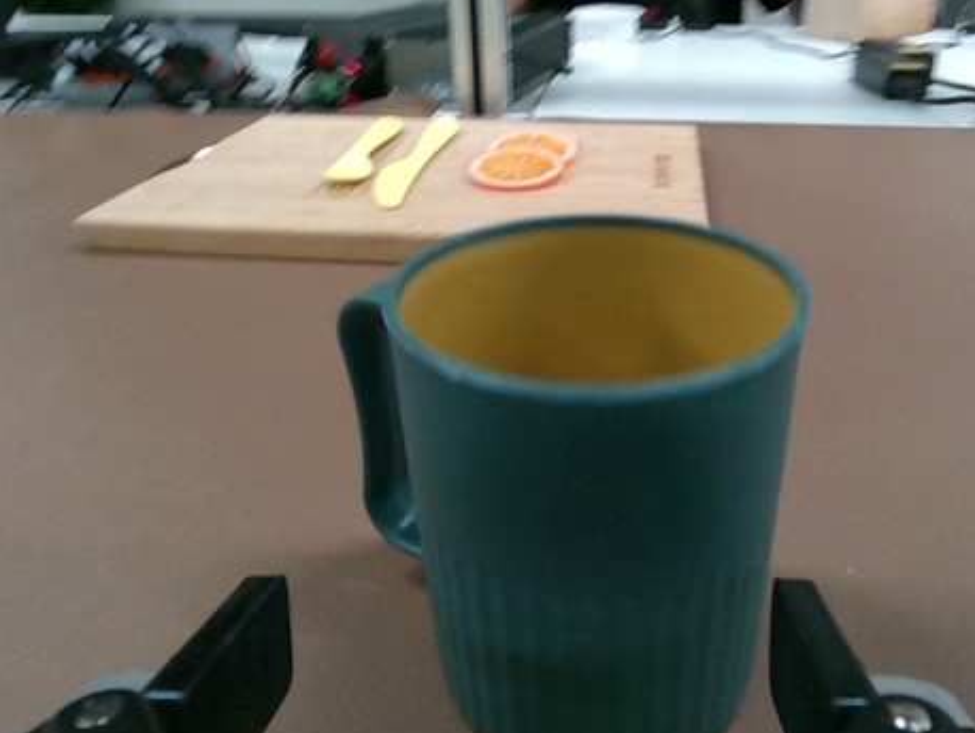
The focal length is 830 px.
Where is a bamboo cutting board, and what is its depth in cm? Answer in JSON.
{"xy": [256, 197], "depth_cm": 46.0}
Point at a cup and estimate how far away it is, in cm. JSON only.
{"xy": [582, 629], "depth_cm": 14.6}
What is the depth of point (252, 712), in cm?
13.4
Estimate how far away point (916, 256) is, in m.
0.422
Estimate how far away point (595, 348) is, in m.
0.195
